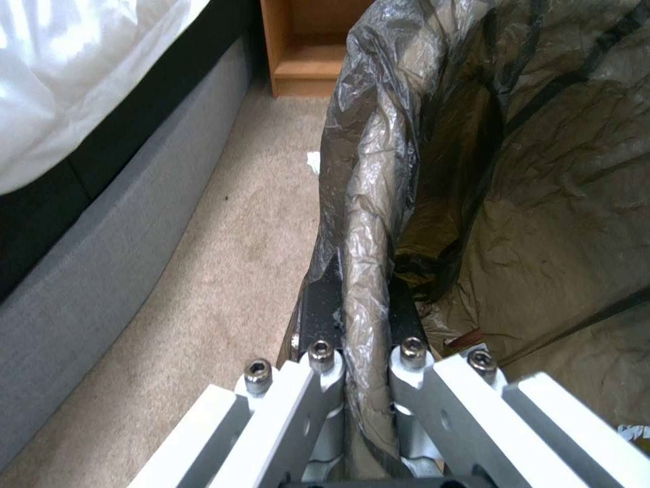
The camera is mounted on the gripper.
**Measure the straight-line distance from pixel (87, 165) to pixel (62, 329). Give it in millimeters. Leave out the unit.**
222

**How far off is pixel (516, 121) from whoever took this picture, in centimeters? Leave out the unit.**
18.7

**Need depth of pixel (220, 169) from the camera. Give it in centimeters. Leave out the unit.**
97.9

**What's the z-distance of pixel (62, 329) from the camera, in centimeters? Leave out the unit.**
57.8

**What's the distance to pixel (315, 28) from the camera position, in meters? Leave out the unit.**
1.390

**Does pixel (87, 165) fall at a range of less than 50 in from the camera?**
Yes

